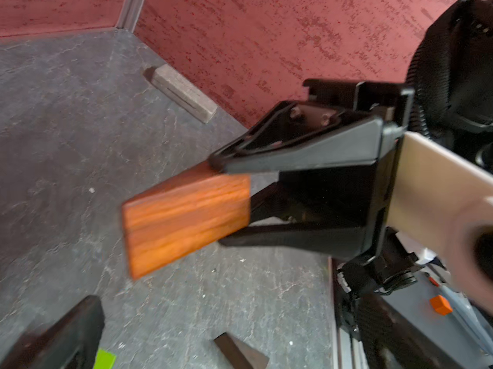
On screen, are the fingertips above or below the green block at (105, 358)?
In the image, the fingertips are above the green block at (105, 358).
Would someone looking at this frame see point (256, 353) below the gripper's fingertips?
Yes.
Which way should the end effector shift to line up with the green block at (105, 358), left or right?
That's left.
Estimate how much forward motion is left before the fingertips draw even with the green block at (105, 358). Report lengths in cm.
6.8cm forward.
